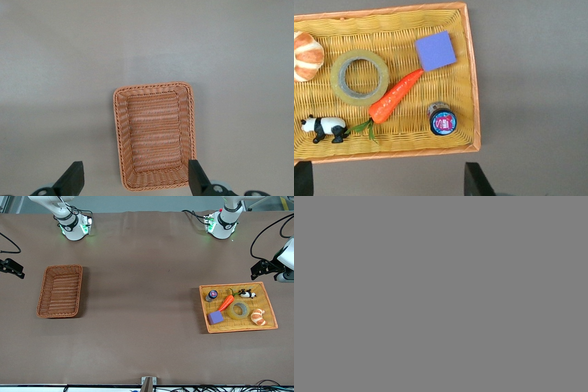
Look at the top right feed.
**If the end effector travels 0.17 m straight along where it's pointed, does it stop short of the tray @ [368, 11]? Reply YES or NO.**
YES

**Does the tray @ [368, 11] lie left or right of the jaws?**
Left

**State the up/down offset of the tray @ [368, 11] from the gripper's pointing line in the gripper frame.**
Up: 0.156 m

